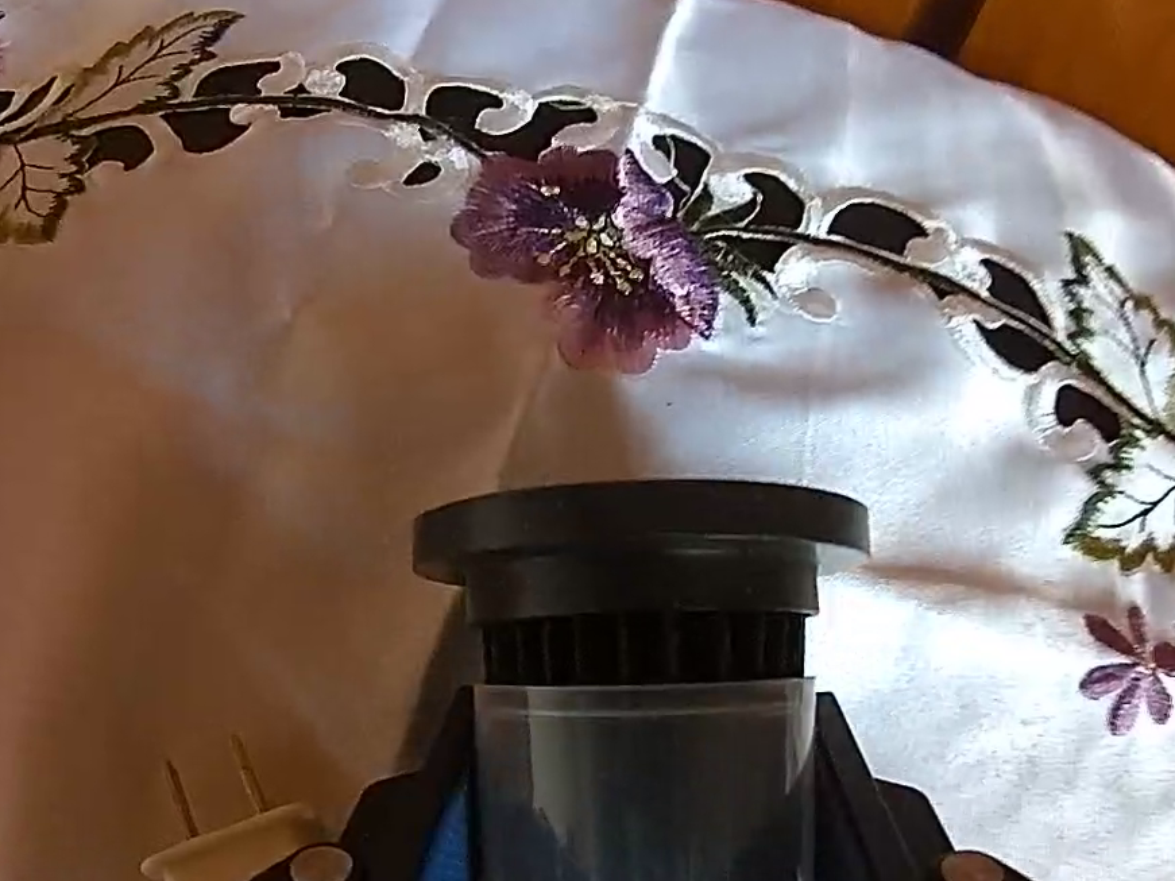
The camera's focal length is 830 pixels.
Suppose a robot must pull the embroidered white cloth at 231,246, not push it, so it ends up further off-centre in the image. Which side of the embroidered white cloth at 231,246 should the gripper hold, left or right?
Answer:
Left
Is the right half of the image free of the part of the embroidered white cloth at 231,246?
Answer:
Yes
